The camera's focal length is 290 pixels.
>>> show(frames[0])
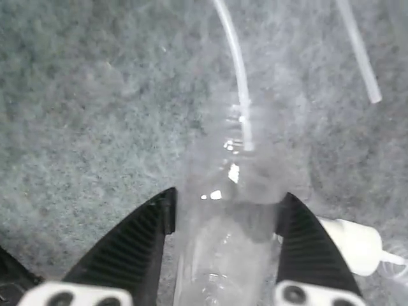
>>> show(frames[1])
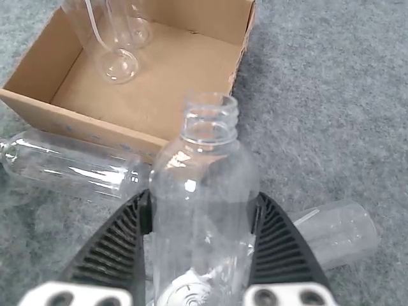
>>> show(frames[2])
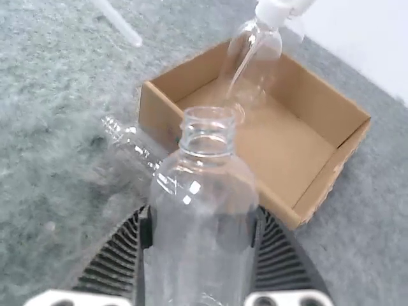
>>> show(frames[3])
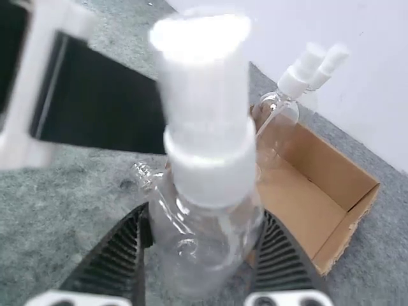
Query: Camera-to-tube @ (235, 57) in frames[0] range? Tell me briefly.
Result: Approximately 0.116 metres.
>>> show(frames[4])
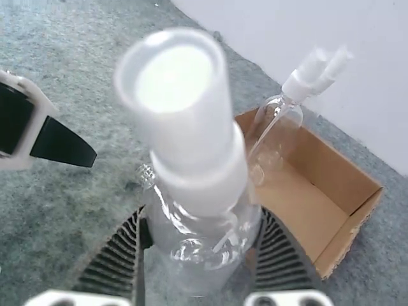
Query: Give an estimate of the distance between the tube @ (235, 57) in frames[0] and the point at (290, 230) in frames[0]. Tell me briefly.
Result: Straight line: 0.070 metres.
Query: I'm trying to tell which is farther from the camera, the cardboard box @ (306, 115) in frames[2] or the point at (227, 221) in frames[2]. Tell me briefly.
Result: the cardboard box @ (306, 115) in frames[2]
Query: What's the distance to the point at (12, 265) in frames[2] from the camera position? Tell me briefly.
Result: That's 0.204 metres.
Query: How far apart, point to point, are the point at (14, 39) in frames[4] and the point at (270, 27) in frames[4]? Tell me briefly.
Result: It's about 0.412 metres.
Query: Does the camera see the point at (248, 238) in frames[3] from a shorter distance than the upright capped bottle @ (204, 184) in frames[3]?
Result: no
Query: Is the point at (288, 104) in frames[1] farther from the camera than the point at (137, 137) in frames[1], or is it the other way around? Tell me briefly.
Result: The farther one is the point at (288, 104) in frames[1].
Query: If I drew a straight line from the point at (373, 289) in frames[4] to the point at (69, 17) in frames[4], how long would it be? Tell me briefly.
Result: ~0.577 metres
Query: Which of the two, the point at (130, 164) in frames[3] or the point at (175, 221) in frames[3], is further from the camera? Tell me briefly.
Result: The point at (130, 164) in frames[3] lies farther out.
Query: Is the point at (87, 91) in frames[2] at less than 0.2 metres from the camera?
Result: no
